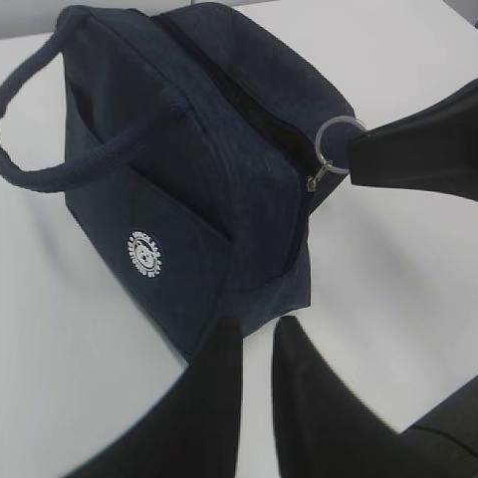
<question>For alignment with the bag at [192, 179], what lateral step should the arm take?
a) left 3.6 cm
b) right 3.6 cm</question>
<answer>a</answer>
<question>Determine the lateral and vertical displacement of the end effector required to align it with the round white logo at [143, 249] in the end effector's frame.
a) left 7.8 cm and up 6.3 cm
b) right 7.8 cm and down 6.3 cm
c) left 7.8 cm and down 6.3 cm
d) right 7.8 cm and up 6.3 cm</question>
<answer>c</answer>
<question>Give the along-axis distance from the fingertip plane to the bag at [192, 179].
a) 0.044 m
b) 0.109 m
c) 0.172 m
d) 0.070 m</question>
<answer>c</answer>
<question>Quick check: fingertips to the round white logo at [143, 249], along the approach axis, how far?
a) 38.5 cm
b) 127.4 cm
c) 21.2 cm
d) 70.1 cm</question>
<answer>c</answer>
